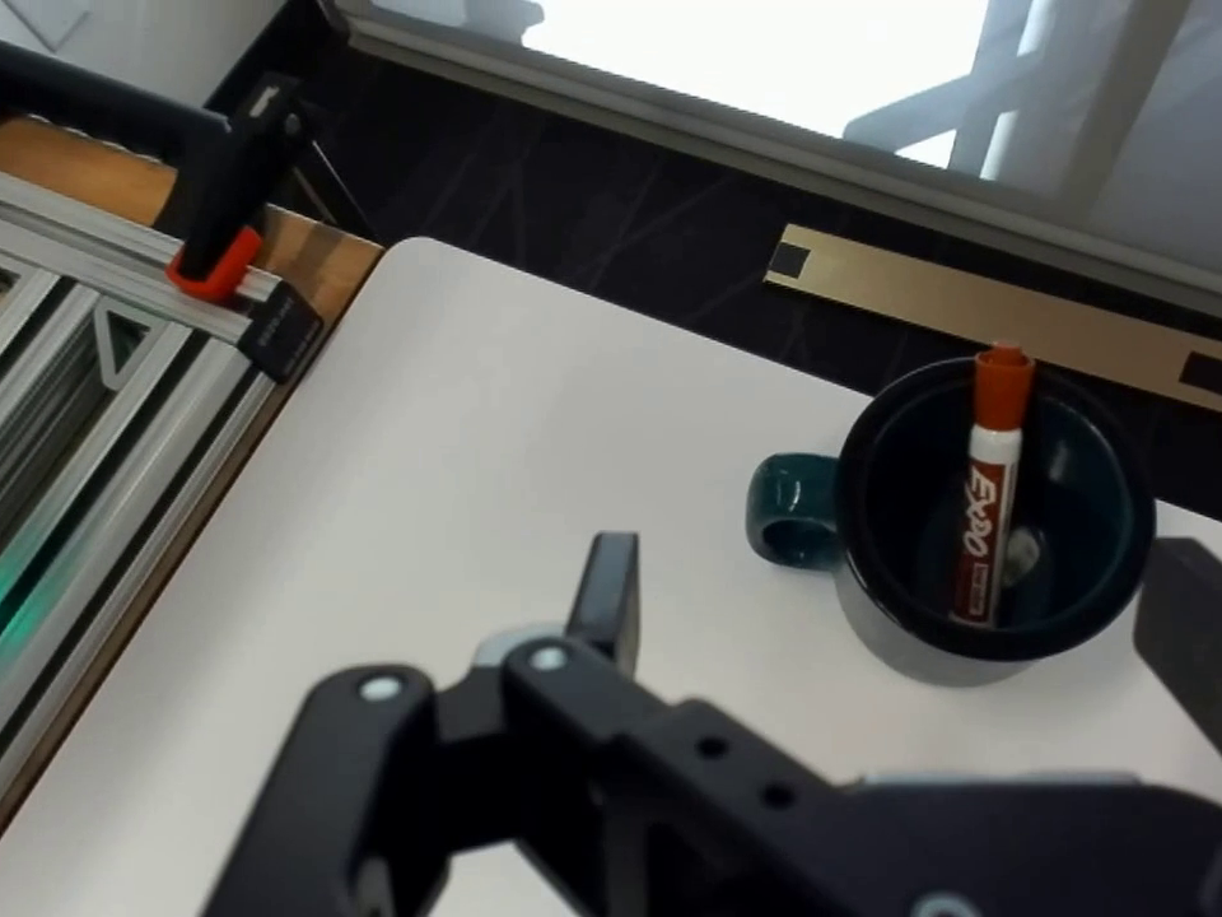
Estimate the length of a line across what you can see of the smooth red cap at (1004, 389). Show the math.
Actual size ~ 2.9 cm
Edge pixels: (1003, 431), (1006, 342)
Size in the image = sqrt((1006 - 1003)**2 + (431 - 342)**2) = 89 px
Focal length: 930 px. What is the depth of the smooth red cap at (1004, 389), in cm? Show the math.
Distance from the camera = focal length * actual size / size in the image = 930 * 2.9 / 89 = 30.3 cm
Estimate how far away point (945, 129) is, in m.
1.171
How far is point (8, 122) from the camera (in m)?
0.508
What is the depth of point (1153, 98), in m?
1.010
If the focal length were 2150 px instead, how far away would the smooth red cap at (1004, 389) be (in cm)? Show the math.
Distance from the camera = focal length * actual size / size in the image = 2150 * 2.9 / 89 = 70.1 cm
